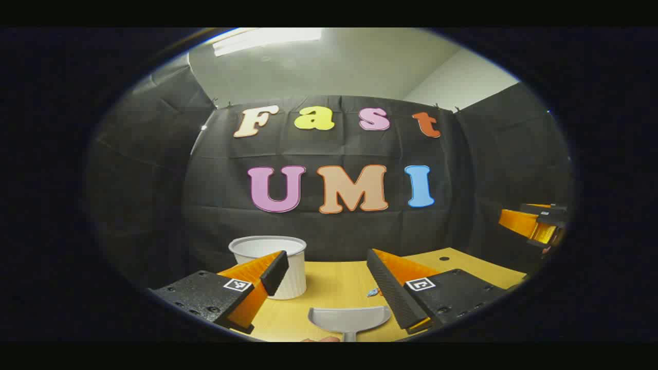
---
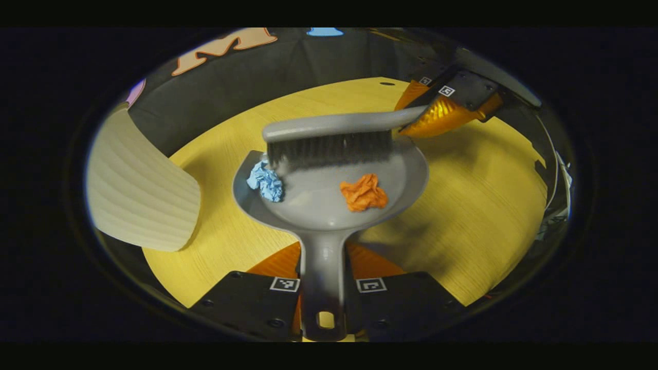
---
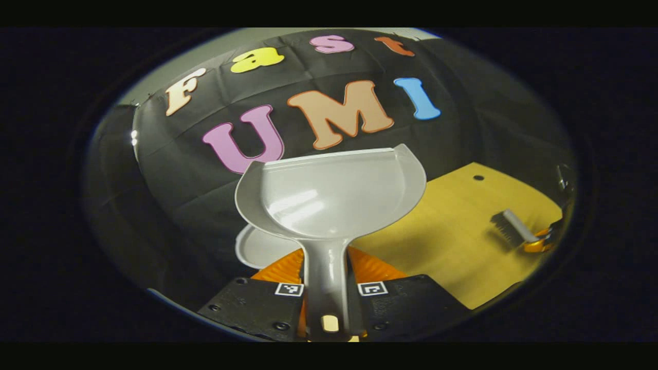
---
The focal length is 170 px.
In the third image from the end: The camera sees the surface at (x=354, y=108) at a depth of 77.7cm.
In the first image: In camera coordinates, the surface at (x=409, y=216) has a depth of 71.2cm.
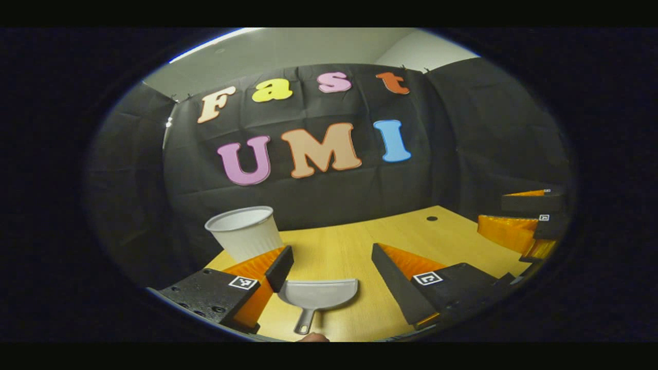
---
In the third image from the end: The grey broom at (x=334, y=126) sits 13.0cm from the camera.
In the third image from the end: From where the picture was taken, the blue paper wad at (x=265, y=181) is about 18.1cm away.
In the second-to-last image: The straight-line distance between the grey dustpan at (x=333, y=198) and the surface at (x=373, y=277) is 10.4cm.
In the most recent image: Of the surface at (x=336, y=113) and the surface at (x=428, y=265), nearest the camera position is the surface at (x=428, y=265).
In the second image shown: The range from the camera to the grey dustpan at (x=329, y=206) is 17.4cm.
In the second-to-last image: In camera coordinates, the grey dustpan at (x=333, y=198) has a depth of 17.1cm.
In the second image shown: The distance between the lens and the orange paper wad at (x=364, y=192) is 16.6cm.
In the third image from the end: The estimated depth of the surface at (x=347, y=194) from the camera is 17.3cm.
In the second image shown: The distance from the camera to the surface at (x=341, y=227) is 15.6cm.
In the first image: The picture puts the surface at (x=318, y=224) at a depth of 70.9cm.
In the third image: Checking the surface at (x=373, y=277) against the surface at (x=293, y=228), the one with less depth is the surface at (x=373, y=277).
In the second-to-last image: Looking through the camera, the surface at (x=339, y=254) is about 10.7cm away.
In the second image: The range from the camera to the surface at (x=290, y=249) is 11.8cm.
